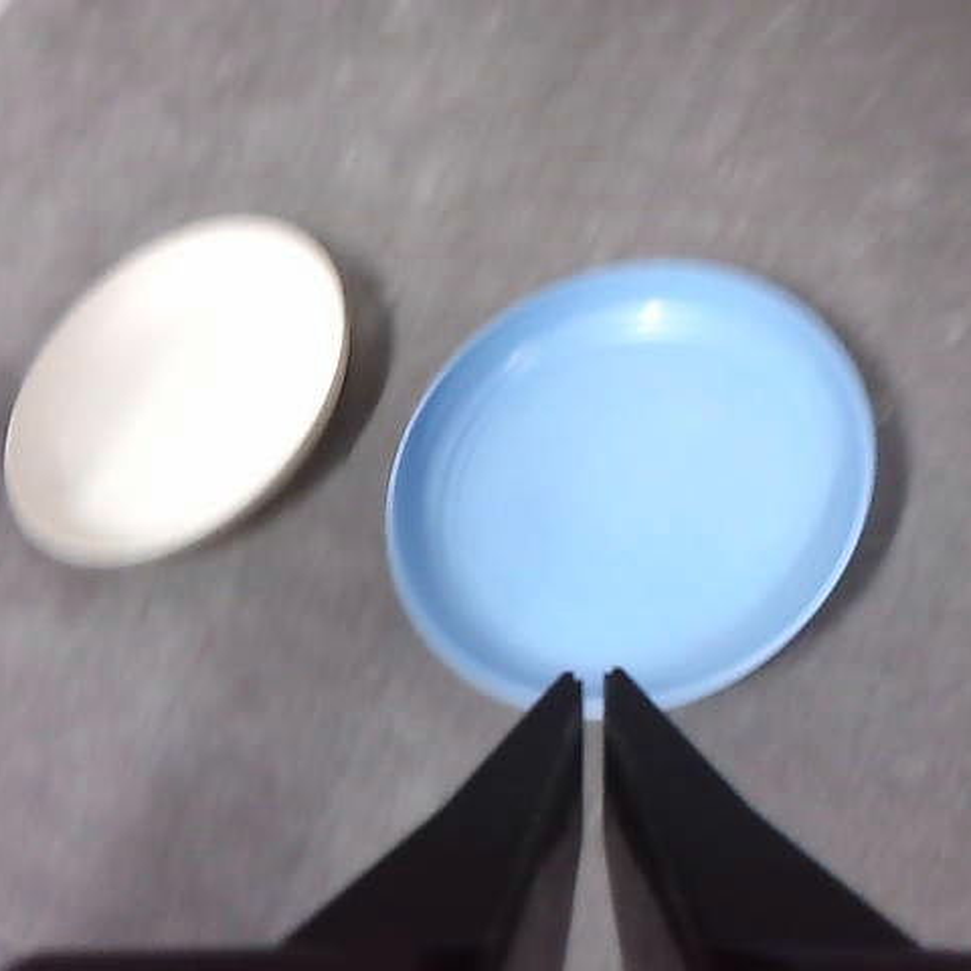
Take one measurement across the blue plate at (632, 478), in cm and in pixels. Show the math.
Real size ≈ 19.8 cm
Edges: (389, 484), (872, 484)
Size in the image = 872 − 389 = 483 px
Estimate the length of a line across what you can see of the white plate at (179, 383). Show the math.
Real size ≈ 20.0 cm
Edges: (32, 541), (324, 249)
Size in the image = √((324 − 32)² + (541 − 249)²) = 413 px
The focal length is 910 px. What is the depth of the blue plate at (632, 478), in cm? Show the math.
Distance from the camera = focal length × real size / size in the image = 910 × 19.8 / 483 = 37.3 cm
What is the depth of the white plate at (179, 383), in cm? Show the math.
Distance from the camera = focal length × real size / size in the image = 910 × 20.0 / 413 = 44.1 cm
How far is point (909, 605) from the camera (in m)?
0.330
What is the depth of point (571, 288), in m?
0.414
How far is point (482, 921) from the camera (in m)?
0.069
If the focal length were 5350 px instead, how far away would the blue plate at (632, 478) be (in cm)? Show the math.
Distance from the camera = focal length × real size / size in the image = 5350 × 19.8 / 483 = 219.3 cm
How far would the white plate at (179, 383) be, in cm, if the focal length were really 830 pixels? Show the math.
Distance from the camera = focal length × real size / size in the image = 830 × 20.0 / 413 = 40.2 cm
